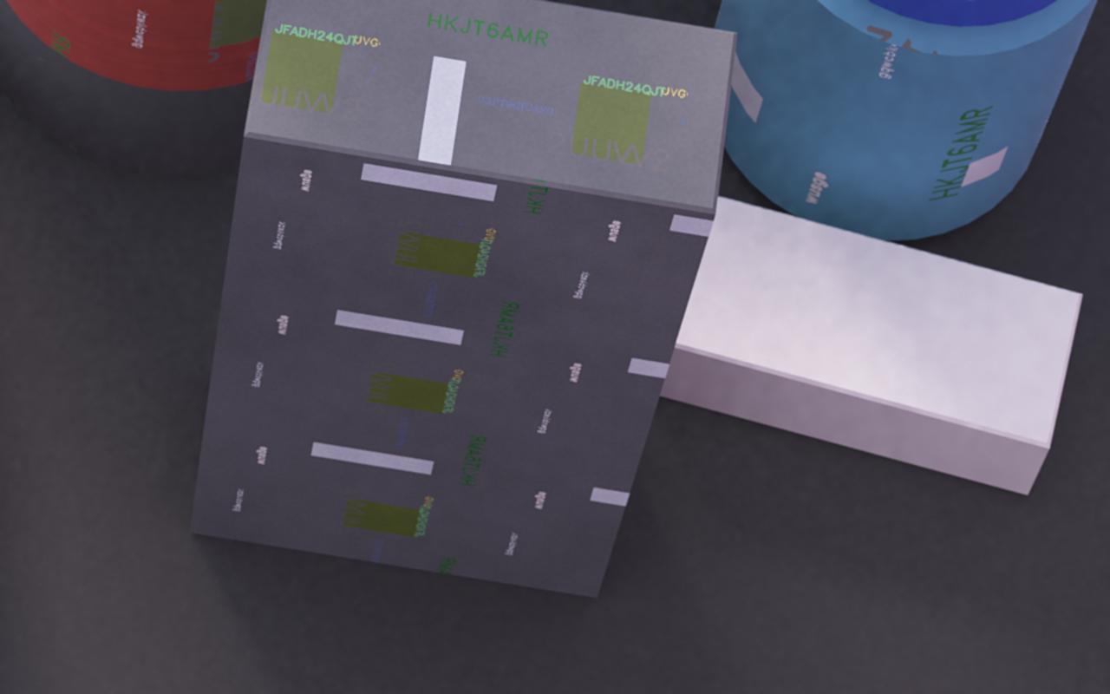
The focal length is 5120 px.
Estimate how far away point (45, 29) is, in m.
1.140
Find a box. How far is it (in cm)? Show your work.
Location: (874, 346)
Edge pixels: (847, 446), (902, 246)
Span in pixels = √((902 - 847)² + (446 - 246)²) = 207 px
Real span ≈ 4.7 cm
Depth = focal length · real span / span in pixels = 5120 · 4.7 / 207 = 116.3 cm
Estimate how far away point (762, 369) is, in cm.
114.6
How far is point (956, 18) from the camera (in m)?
1.105
